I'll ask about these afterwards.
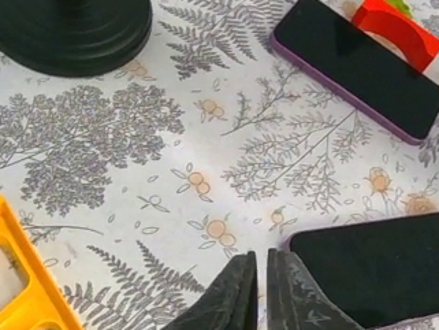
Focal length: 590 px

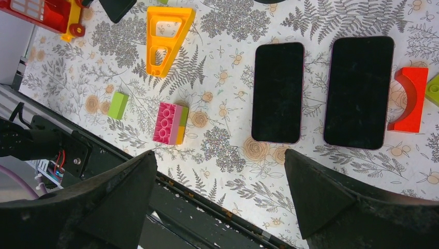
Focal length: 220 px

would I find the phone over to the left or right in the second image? right
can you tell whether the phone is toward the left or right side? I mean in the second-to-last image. right
